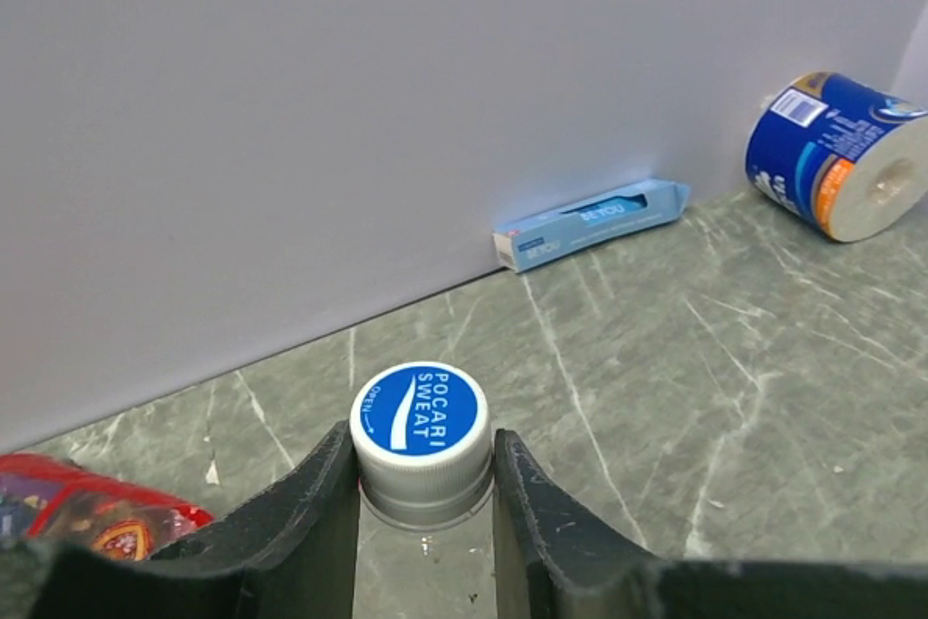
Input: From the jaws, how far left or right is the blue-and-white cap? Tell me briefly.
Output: The left/right gap between the gripper fingers and the blue-and-white cap measures 0.1 inches left.
